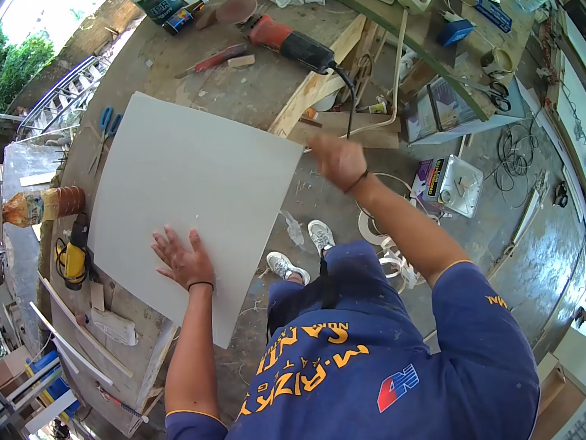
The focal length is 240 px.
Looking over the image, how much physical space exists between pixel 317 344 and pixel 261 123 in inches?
16.07

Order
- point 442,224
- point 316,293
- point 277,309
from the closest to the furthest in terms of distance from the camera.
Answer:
point 316,293, point 277,309, point 442,224

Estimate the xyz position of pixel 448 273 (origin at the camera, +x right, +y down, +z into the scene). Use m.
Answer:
(0.212, 0.074, 0.270)

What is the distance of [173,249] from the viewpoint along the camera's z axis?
43.8 centimetres

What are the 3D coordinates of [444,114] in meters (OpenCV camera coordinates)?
(0.633, -0.442, 0.780)

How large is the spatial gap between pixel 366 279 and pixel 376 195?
0.229m

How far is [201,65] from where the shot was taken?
42.8 cm

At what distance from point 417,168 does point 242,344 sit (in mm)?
1565

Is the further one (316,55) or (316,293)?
(316,293)

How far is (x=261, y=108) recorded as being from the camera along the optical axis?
44.7 centimetres

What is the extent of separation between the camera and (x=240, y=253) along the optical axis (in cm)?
44.9

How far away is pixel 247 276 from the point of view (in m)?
0.455

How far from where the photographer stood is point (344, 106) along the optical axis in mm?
1169

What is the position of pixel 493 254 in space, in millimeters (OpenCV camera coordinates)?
(1430, 254, 1245)

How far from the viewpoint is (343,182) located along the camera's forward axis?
395 millimetres

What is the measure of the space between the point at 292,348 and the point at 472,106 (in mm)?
603

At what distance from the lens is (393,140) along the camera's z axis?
120.1 centimetres

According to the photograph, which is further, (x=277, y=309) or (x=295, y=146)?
(x=277, y=309)

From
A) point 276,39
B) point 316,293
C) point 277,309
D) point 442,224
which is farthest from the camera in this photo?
point 442,224

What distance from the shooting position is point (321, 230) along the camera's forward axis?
1.244 meters

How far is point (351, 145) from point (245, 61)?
283 mm

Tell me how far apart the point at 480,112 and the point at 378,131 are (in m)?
0.839
